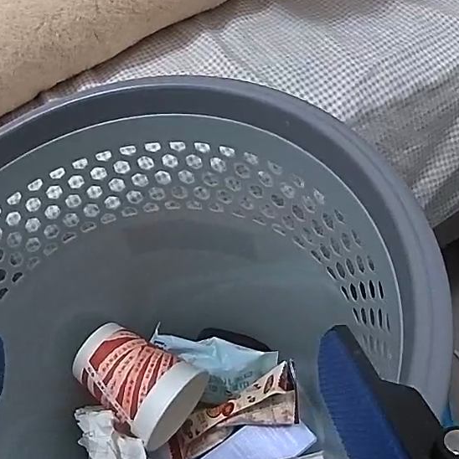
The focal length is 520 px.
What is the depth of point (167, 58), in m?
0.526
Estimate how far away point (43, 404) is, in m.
0.353
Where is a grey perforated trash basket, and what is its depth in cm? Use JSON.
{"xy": [193, 204], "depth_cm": 31.1}
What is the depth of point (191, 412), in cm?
35.3
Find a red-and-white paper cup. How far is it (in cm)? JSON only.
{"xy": [146, 385], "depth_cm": 32.9}
